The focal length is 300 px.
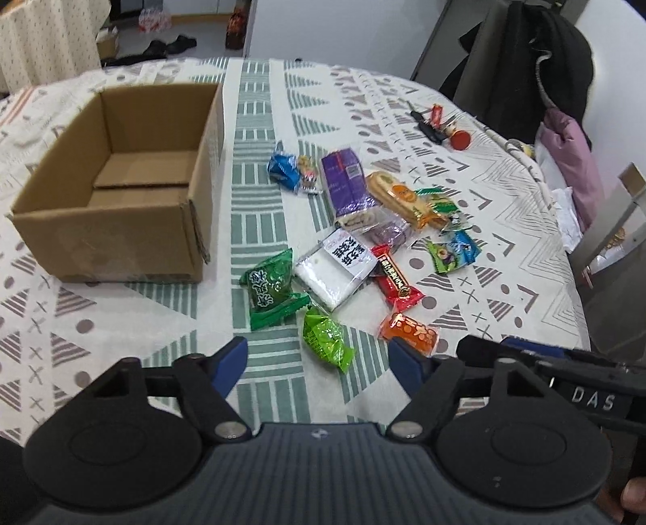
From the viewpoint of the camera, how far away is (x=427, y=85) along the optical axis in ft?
4.466

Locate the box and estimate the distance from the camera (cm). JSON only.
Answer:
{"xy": [121, 190], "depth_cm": 28.1}

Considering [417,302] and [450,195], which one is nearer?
[417,302]

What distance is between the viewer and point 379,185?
1.149 ft

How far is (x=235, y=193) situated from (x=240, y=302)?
13.3cm

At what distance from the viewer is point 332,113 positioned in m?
0.453

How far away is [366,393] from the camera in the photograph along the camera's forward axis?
238mm

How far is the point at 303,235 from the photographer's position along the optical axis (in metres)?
0.307

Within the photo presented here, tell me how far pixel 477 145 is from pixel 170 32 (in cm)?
243.6

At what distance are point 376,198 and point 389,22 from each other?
147.9 centimetres

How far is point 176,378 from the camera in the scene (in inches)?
3.21

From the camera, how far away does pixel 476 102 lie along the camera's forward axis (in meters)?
0.622

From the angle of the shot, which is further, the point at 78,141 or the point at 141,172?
the point at 141,172

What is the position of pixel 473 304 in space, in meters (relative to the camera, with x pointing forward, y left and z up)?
(0.309, -0.177, -0.040)

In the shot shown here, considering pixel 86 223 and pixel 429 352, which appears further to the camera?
pixel 429 352

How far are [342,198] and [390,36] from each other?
60.70 inches

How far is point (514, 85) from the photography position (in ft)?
1.788

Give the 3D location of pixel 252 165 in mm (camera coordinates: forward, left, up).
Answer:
(350, 82, 128)
